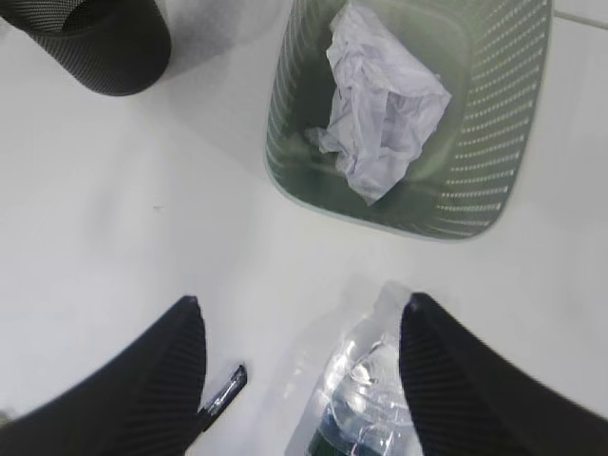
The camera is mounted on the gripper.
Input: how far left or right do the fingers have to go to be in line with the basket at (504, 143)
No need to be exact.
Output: right: 0.13 meters
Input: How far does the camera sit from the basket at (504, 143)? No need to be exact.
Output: 0.30 meters
